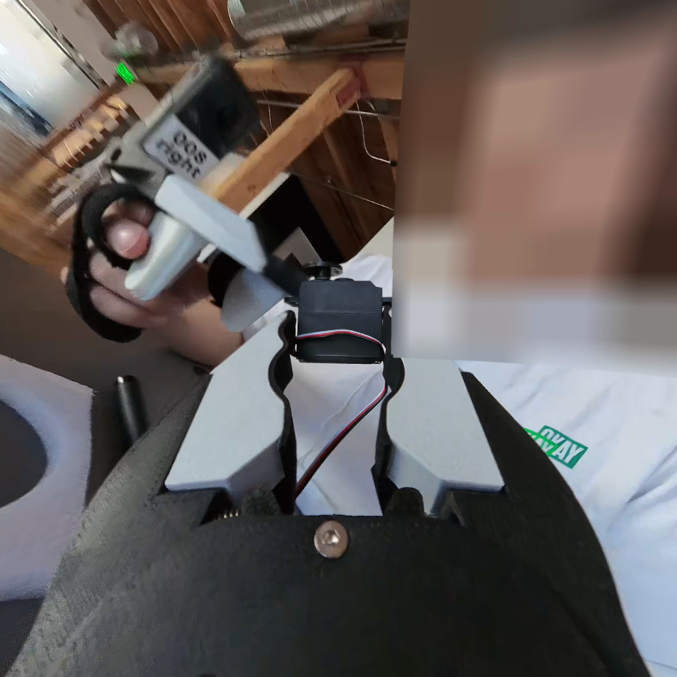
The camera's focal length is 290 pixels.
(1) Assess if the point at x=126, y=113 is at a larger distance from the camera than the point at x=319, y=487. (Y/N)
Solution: Y
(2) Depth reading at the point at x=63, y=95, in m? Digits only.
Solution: 4.62
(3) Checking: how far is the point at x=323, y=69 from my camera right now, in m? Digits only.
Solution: 2.36
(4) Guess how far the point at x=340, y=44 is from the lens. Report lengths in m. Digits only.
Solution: 2.28
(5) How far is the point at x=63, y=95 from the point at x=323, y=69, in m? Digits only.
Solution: 5.08
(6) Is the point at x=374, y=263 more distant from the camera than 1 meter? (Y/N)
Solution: N
